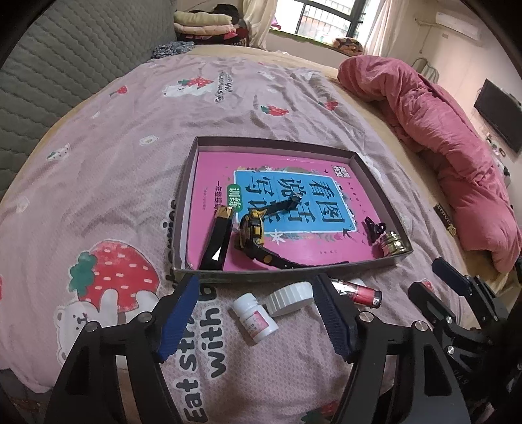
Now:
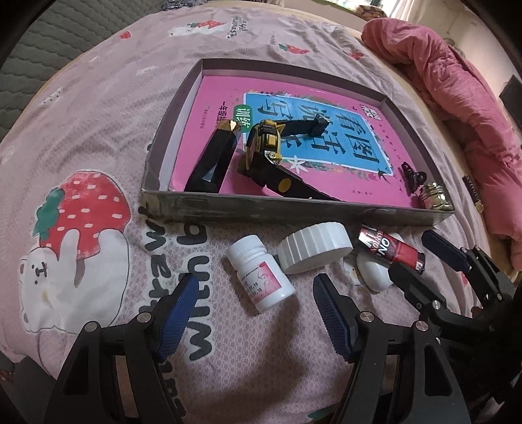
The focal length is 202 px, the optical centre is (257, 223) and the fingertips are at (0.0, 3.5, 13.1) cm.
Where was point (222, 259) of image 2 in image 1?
[228, 310]
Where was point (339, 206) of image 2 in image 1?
[307, 270]
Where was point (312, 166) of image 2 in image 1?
[288, 237]
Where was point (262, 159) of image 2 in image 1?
[251, 243]
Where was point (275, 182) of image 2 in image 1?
[261, 257]
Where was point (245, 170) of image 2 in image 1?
[240, 247]
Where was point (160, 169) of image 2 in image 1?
[179, 249]
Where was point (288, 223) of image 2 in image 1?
[273, 282]
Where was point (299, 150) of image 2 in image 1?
[279, 224]
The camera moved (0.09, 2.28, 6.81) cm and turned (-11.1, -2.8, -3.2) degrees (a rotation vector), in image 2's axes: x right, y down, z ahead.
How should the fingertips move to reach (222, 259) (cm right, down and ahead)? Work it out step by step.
Same point in image 1: (228, 310)
Lens distortion: too large to triangulate
Estimated depth ≈ 13.6 cm
Right of the camera = (x − centre x) × depth ÷ focal length = (222 − 257) × 13.6 ÷ 202 = -2.4 cm
Down from the camera = (y − centre y) × depth ÷ focal length = (259 − 223) × 13.6 ÷ 202 = 2.4 cm
Offset = (right, down, depth) − fingertips = (-2.4, 2.4, 13.6) − (0.0, 3.5, 13.1) = (-2.4, -1.1, 0.5) cm
If I closed now, would that point be between the fingertips? maybe
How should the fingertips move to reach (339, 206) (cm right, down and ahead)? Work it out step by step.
Same point in image 1: (307, 270)
Lens distortion: too large to triangulate
Estimated depth ≈ 12.2 cm
Right of the camera ≈ 5.3 cm
Down from the camera ≈ -1.1 cm
Offset = (right, down, depth) − fingertips = (5.3, -1.1, 12.2) − (0.0, 3.5, 13.1) = (5.3, -4.6, -0.9) cm
If I closed now, would that point be between the fingertips? no
